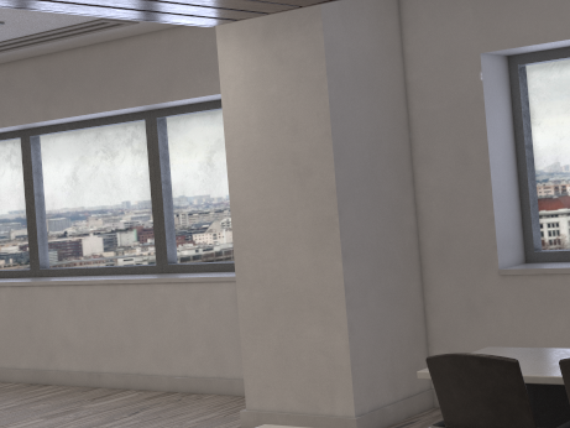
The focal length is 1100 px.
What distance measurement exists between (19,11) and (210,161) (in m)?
2.22

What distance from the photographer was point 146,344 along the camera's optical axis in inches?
367

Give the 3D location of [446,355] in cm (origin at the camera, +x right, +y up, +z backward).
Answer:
(57, -50, -387)

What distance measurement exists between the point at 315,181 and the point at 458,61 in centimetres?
128

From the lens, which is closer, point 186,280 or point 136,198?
point 186,280

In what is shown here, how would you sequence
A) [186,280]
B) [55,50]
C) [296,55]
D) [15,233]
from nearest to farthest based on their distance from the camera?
1. [296,55]
2. [186,280]
3. [55,50]
4. [15,233]

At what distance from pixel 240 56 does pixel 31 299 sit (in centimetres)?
404

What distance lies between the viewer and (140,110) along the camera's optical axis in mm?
9621

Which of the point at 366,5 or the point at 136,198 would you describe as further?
the point at 136,198

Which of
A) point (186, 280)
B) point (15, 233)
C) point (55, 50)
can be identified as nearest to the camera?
point (186, 280)

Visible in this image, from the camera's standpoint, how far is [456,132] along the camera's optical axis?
7230 mm

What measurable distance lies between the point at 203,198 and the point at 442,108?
278cm

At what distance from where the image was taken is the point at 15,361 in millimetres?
10483

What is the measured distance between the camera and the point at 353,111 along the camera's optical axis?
22.9 ft

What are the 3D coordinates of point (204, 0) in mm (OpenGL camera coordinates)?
(-372, 992, -5106)

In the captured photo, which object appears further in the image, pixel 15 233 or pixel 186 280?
pixel 15 233

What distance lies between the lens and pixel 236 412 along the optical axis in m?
8.00

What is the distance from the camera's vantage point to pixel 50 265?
35.3ft

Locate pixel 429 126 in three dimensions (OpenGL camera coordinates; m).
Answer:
(0.98, 0.59, -7.36)

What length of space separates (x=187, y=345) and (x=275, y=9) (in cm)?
416

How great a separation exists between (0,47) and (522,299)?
486cm

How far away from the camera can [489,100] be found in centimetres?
712

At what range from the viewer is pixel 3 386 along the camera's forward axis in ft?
33.8
